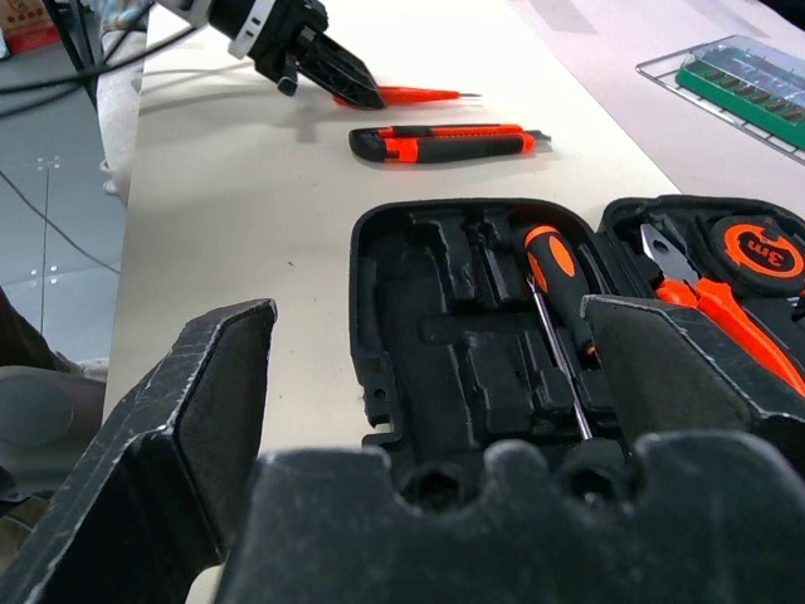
**So how long's the red tester screwdriver seen at (454, 141)? In inches, please. A rough figure will do.**
6 inches

**How much jaw opening does the red tester screwdriver seen at (454, 141) require? In inches, please. A rough figure will do.**
1 inch

